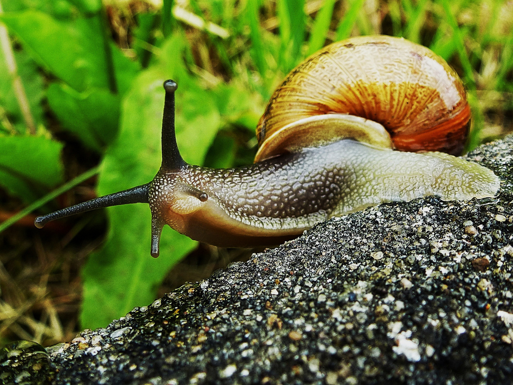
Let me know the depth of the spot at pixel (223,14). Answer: approx. 8.9 cm
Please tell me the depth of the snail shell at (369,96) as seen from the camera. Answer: approx. 6.8 cm
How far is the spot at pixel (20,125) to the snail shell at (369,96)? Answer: approx. 4.8 cm
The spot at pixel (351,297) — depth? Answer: approx. 5.5 cm
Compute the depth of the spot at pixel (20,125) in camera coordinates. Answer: approx. 9.1 cm
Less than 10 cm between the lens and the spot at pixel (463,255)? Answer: yep
